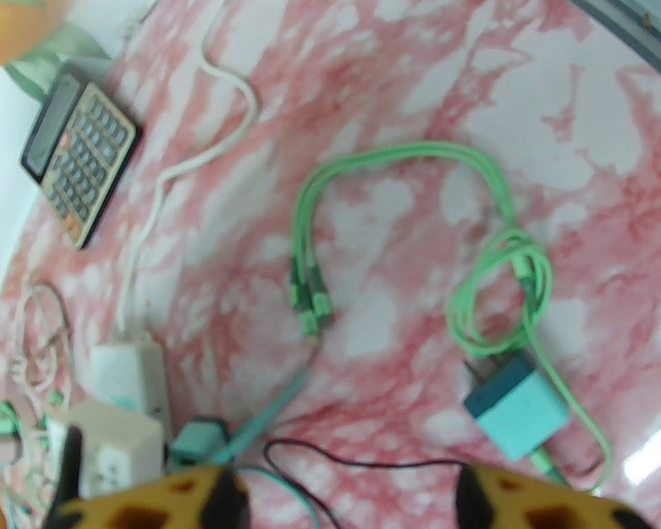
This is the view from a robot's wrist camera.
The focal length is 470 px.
**Not the pixel distance, the real one: how far is point <45, 428> from point <228, 155>? Roughly is fine.**
Around 0.43 meters, point to point.

**How far off is point <114, 1> from point <57, 272>? Roughly is fine.**
Just about 0.32 meters.

**what depth is point <57, 272> at
Roughly is fine.**
Approximately 0.46 meters.

**For this photo, is point <114, 1> or point <14, 223> closer to the camera?**
Closer: point <114, 1>

